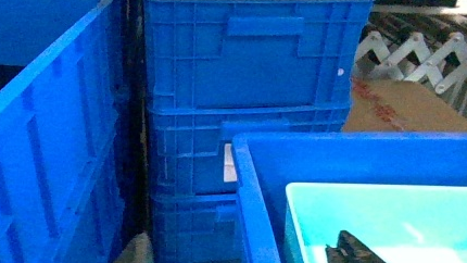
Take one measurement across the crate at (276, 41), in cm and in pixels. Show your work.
Real span ~ 30.7 cm
Opposite edges: (146, 34), (356, 46)
Span in the image = sqrt((356 - 146)**2 + (46 - 34)**2) = 210 px
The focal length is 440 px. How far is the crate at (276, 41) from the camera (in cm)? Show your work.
Depth = focal length * real span / span in the image = 440 * 30.7 / 210 = 64.3 cm
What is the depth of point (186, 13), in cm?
58.2
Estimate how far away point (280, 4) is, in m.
0.589
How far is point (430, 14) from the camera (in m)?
1.254
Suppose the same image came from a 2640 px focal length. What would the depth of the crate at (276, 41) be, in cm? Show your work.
Depth = focal length * real span / span in the image = 2640 * 30.7 / 210 = 385.9 cm
